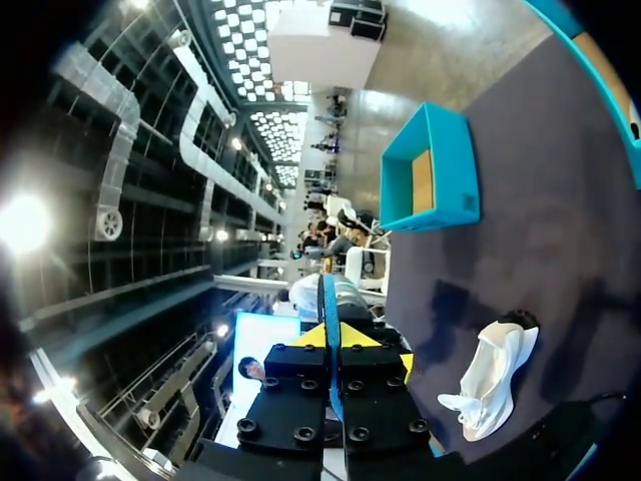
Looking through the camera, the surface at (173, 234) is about 14.7 feet away.
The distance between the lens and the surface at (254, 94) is 18.7 feet.
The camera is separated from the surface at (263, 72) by 15.3 feet.
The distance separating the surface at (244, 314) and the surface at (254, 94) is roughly 24.4 feet.
